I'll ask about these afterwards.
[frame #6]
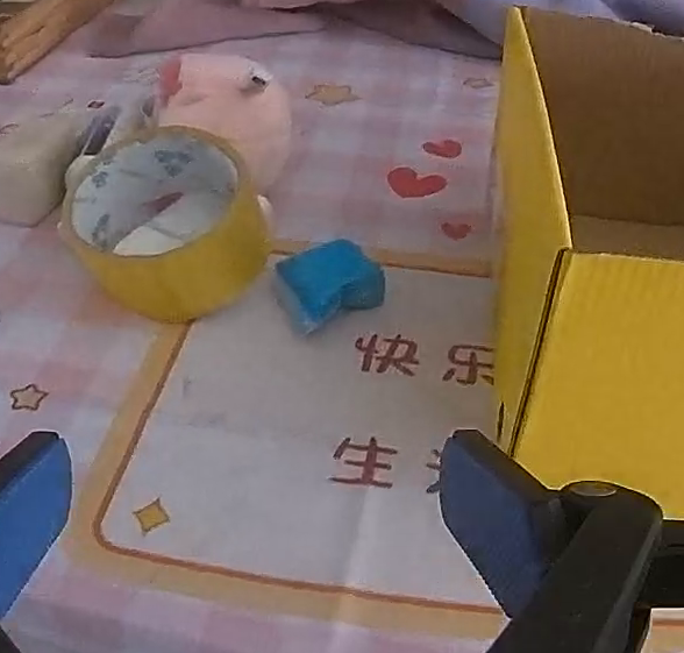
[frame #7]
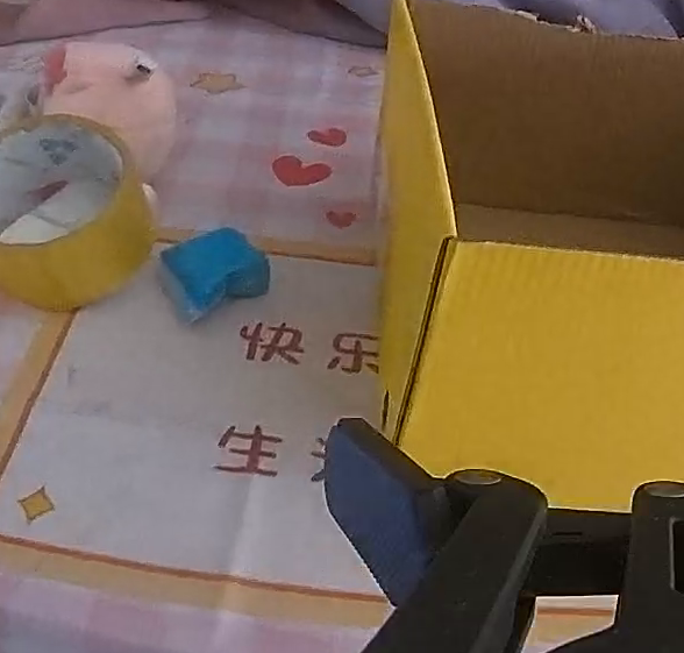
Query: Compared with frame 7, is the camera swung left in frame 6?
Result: yes
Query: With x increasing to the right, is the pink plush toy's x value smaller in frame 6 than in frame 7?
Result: no
